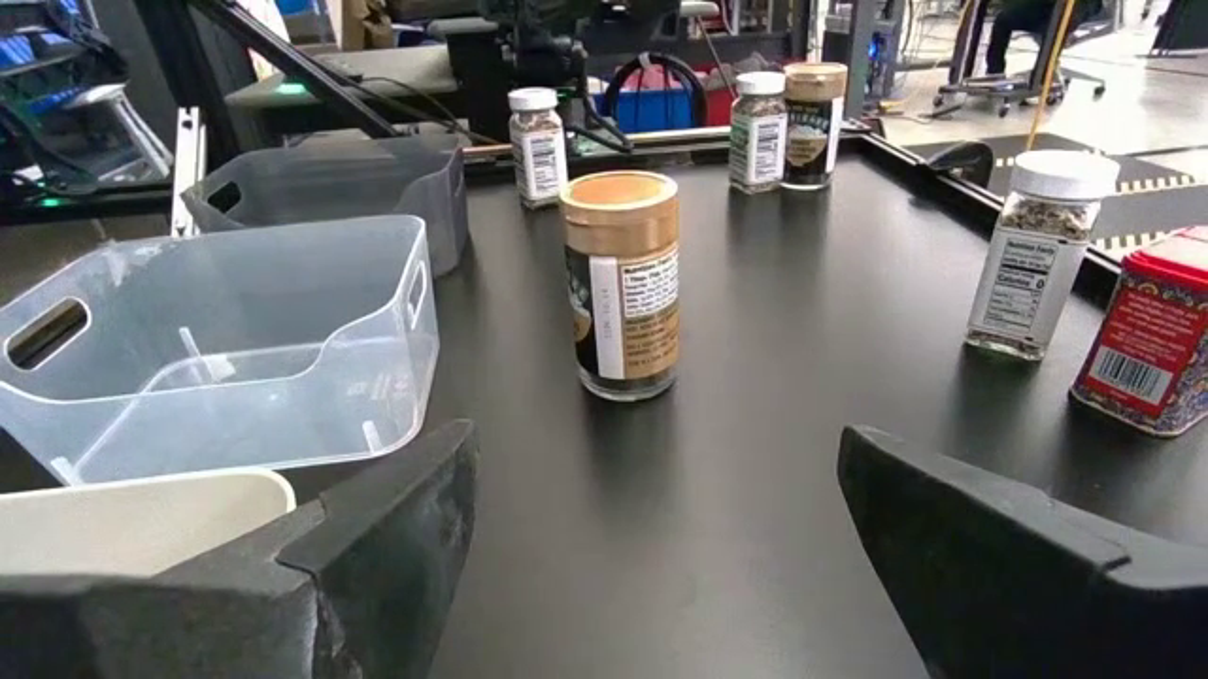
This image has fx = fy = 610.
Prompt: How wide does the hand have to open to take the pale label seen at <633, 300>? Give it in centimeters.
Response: Around 5.3 centimeters across.

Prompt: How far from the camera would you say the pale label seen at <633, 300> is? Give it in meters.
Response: Estimated at 0.306 meters.

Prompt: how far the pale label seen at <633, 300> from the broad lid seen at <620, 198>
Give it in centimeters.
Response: Approximately 5.0 centimeters.

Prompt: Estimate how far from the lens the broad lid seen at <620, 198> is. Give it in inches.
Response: I'd say 11.5 inches.

